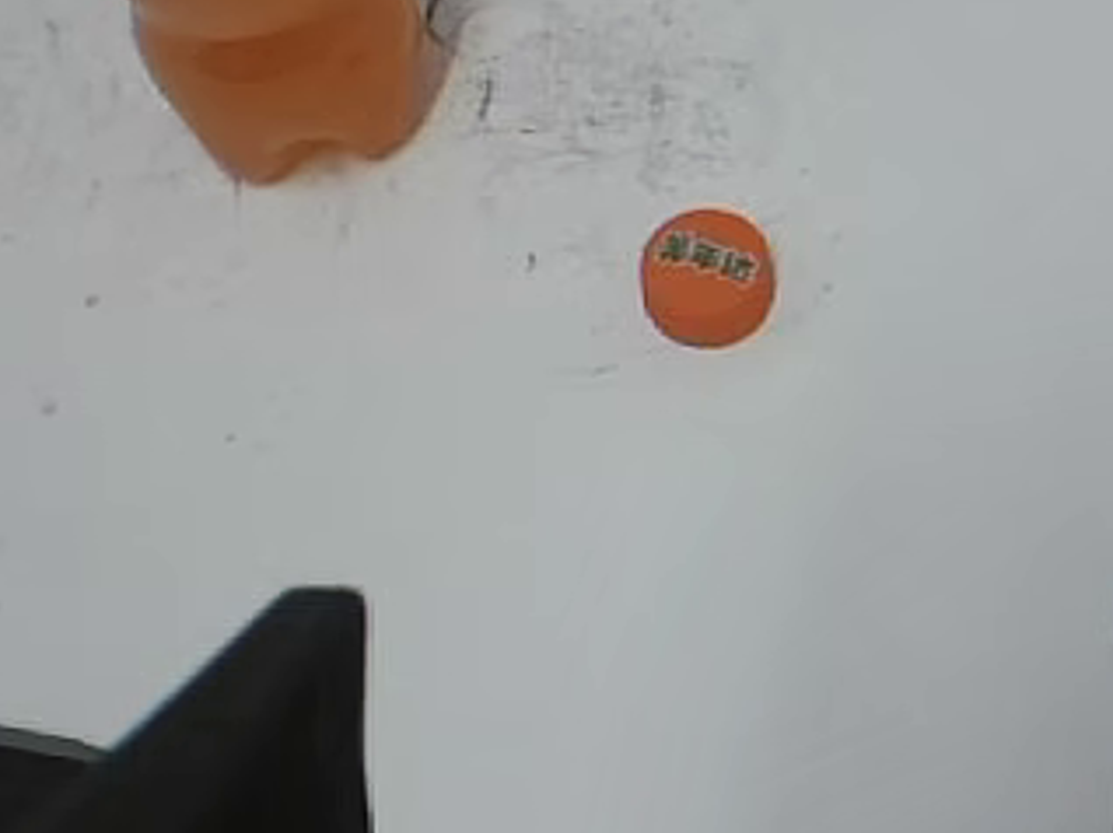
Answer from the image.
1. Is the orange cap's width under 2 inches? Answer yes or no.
Yes.
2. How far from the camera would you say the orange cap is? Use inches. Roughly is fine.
14 inches.
